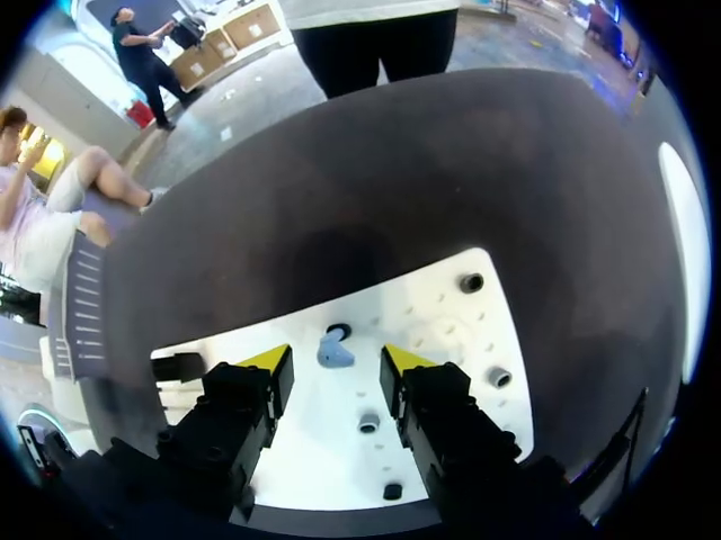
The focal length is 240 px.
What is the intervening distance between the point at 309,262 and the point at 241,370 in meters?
0.086

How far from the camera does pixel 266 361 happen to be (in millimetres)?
94

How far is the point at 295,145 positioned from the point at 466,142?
141 mm

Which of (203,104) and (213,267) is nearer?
(213,267)

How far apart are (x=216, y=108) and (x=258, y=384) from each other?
2228 mm

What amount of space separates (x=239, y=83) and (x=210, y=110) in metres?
0.365

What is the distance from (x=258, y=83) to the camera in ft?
4.726

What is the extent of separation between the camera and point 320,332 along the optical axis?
0.135 meters

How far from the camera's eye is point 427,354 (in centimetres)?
11.7

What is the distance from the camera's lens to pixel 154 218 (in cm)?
21.4

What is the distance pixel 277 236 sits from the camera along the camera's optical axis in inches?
6.50

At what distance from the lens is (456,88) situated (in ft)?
0.543

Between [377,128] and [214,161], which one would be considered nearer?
[377,128]

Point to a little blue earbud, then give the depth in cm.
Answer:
(334,350), 10.1 cm

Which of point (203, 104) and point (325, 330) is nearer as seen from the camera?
point (325, 330)

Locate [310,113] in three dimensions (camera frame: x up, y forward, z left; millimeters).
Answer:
(144, 194, 35)

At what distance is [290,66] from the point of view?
4.660 feet

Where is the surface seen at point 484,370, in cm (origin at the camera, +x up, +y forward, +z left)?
(-6.0, 10.7, -7.7)
